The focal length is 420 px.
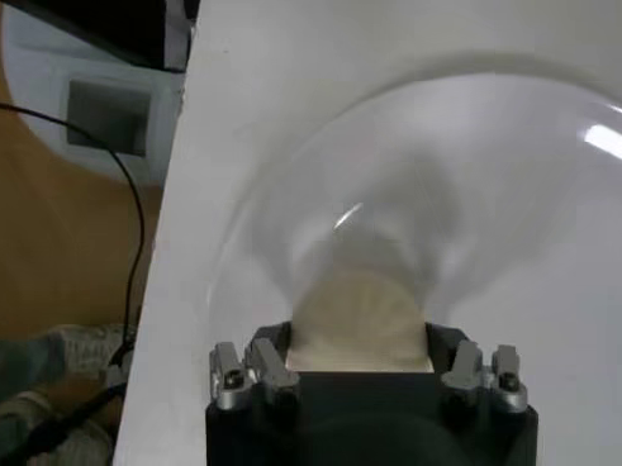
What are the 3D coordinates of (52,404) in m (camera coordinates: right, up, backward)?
(-0.686, -0.457, -1.140)

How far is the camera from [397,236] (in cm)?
24.5

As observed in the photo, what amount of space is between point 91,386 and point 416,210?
1.16m

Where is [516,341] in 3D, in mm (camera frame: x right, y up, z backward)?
(122, -64, -238)

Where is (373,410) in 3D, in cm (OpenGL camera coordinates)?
(2.1, -6.0, -13.9)

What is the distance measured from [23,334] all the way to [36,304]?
8.8 cm

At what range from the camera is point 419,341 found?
8.74 inches

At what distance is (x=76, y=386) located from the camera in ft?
3.70

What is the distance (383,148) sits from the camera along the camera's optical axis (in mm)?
233

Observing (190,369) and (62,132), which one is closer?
(190,369)

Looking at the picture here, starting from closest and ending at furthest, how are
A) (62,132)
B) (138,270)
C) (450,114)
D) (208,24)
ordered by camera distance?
(450,114) → (208,24) → (62,132) → (138,270)

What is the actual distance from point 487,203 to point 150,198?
92.9 cm

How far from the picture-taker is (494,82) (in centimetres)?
21.7

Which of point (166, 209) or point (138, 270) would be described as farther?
point (138, 270)

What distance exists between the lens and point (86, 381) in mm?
1122

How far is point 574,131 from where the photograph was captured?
0.713ft

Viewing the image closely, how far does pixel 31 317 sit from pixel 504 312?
48.48 inches

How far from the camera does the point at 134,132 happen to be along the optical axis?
853 millimetres

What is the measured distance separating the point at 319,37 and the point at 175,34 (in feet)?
2.08

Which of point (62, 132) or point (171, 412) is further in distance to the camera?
point (62, 132)

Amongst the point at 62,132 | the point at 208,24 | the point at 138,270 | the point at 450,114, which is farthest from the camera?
the point at 138,270

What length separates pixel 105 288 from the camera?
3.576 ft

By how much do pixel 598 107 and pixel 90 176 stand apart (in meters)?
1.14
